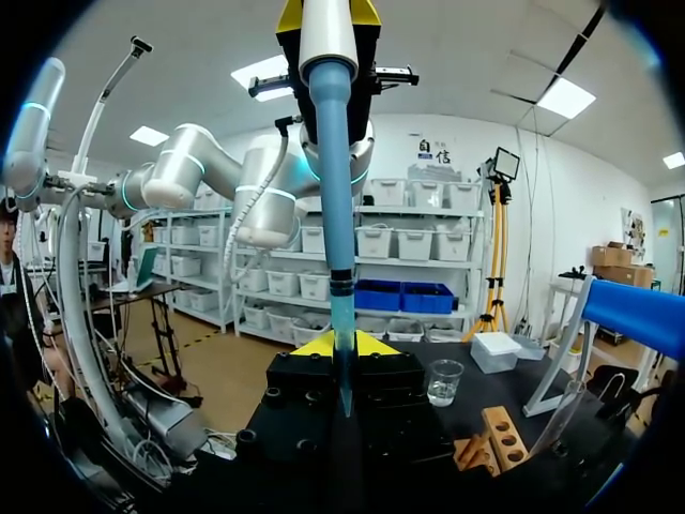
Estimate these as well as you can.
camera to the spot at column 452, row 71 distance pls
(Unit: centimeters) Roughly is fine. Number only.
138
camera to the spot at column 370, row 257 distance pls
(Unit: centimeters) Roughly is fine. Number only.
178
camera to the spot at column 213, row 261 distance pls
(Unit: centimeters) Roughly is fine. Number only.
277
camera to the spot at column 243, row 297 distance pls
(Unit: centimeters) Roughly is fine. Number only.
236
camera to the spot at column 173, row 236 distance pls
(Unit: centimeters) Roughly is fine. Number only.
238
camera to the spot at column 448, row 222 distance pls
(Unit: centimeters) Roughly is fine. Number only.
197
